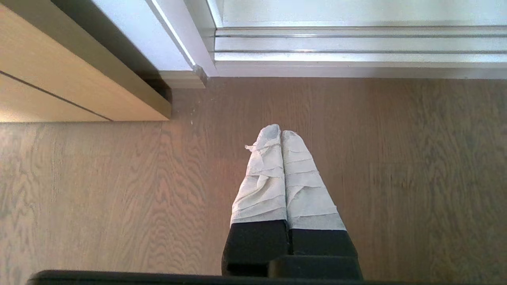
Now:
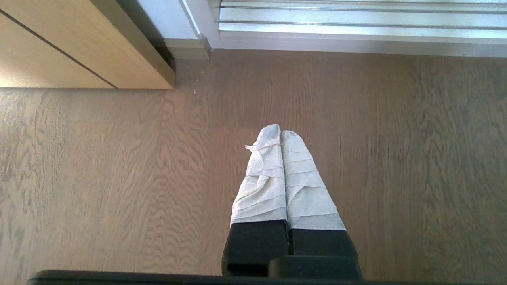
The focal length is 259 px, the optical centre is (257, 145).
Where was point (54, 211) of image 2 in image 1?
[52, 249]
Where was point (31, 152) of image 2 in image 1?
[27, 188]
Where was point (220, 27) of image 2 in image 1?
[215, 57]
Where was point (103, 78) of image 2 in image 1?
[98, 114]
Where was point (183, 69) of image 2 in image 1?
[179, 99]
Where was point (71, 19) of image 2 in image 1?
[61, 71]
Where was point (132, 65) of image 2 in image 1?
[126, 104]
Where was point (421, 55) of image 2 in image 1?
[422, 78]
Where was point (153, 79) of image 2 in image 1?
[147, 113]
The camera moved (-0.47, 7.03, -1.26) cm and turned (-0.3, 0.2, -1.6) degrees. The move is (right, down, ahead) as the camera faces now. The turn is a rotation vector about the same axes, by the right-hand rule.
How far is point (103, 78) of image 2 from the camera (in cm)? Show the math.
In image 1: (98, 114)
Lens distortion: small
With the camera's turn undone = (98, 114) rotated by (0.3, -0.2, 1.6) degrees = (98, 108)
Disparity in y = 108 - 78 = 30 px
Pixels from centre = 108 - 145 = -37 px
Depth = (focal length * move down - pixels from centre * move ahead) / disparity = (259 * 7.03 - (-37) * (-1.26)) / 30 = (1820.77 - 46.62) / 30 = 1774.15 / 30 = 59.1 cm
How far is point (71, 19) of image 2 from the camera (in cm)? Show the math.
In image 1: (61, 71)
Lens distortion: small
With the camera's turn undone = (61, 71) rotated by (0.3, -0.2, 1.6) degrees = (61, 64)
Disparity in y = 64 - 19 = 45 px
Pixels from centre = 64 - 145 = -81 px
Depth = (focal length * move down - pixels from centre * move ahead) / disparity = (259 * 7.03 - (-81) * (-1.26)) / 45 = (1820.77 - 102.06) / 45 = 1718.71 / 45 = 38.2 cm
